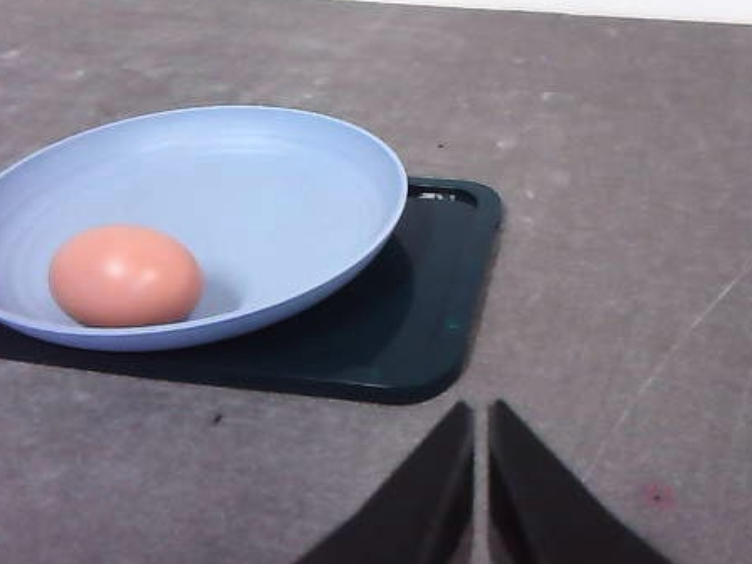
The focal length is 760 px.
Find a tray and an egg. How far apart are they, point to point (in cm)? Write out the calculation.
Tray: at (415, 328), depth ≈ 31.7 cm
Egg: at (125, 274), depth ≈ 28.4 cm
Offset across the image ≈ 10.8 cm
Depth offset = 31.7 − 28.4 = 3.3 cm
Straight-line distance = √(offset across the image² + depth offset²) = √(10.8² + 3.3²) = 11.3 cm
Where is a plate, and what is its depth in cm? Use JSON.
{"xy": [281, 200], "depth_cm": 39.8}
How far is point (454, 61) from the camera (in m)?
0.601
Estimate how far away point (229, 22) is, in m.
0.677
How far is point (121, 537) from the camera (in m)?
0.239
